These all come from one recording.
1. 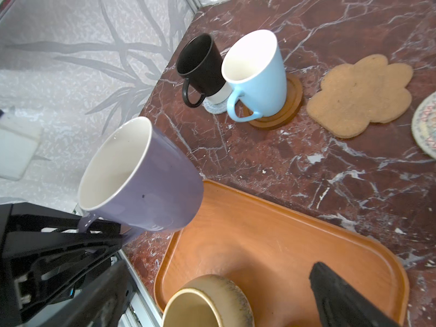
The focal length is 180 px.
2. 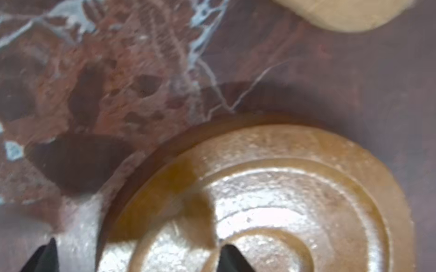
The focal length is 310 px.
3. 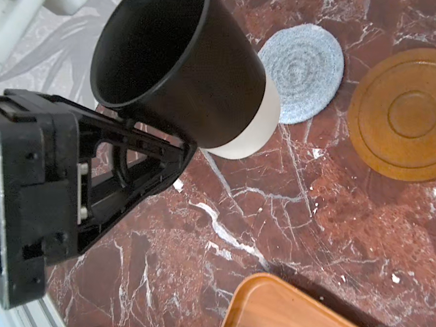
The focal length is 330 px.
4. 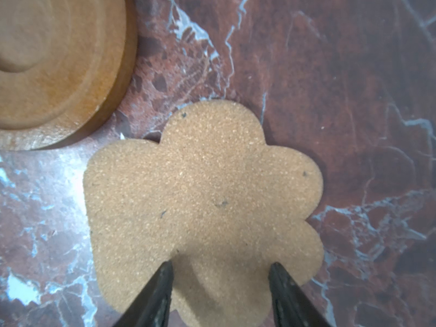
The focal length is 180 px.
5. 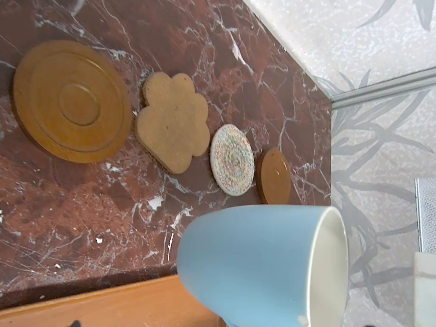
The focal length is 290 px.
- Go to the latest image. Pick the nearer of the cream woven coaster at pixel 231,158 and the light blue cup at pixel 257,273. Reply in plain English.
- Of the two, the cream woven coaster at pixel 231,158 and the light blue cup at pixel 257,273, the one nearest the camera is the light blue cup.
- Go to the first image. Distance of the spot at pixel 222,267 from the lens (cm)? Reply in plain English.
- Measured from the camera, the spot at pixel 222,267 is 29 cm away.
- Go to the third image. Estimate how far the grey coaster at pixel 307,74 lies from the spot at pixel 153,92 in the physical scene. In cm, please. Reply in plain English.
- The distance from the spot at pixel 153,92 to the grey coaster at pixel 307,74 is 21 cm.
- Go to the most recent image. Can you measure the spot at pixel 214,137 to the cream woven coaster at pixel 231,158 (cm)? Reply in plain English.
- The distance separating the spot at pixel 214,137 and the cream woven coaster at pixel 231,158 is roughly 5 cm.
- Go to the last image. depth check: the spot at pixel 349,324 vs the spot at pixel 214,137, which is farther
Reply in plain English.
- Looking at the spot at pixel 349,324 and the spot at pixel 214,137, the one further back is the spot at pixel 349,324.
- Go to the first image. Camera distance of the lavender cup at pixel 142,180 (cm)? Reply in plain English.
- Along the camera's viewing axis, the lavender cup at pixel 142,180 is 14 cm out.
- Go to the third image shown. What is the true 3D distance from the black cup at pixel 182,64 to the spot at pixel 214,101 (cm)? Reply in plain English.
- The segment joining the black cup at pixel 182,64 and the spot at pixel 214,101 has a length of 3 cm.
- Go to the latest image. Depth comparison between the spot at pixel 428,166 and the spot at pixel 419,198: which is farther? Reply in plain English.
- Of the spot at pixel 428,166 and the spot at pixel 419,198, the one sitting further away is the spot at pixel 428,166.
